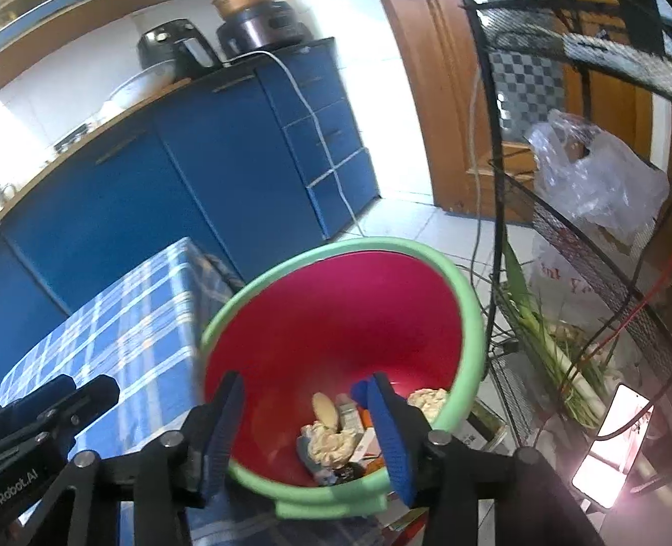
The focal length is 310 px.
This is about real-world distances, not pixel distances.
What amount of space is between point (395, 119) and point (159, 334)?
1.163 meters

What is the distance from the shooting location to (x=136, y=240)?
0.678 metres

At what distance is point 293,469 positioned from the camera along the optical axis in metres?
0.299

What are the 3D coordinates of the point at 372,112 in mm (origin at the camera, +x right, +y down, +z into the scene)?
(160, -659, 1150)

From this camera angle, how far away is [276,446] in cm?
30.6

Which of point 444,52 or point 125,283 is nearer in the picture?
point 125,283

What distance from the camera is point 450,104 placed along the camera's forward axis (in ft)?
2.876

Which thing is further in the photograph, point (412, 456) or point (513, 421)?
point (513, 421)

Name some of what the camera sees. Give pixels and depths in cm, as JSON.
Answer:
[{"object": "trash", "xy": [327, 436], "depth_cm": 34.9}]

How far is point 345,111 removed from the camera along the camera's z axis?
115.5 cm

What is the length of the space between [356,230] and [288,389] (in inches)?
39.65

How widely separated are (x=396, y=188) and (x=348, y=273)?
1.137 meters

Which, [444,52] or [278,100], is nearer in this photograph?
[444,52]

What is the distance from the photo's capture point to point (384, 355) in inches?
15.61

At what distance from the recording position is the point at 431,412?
351 mm

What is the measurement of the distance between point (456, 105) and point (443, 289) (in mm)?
905

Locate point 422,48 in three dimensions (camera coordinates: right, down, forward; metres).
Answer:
(0.294, -0.719, 0.776)

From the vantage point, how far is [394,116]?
1111 mm
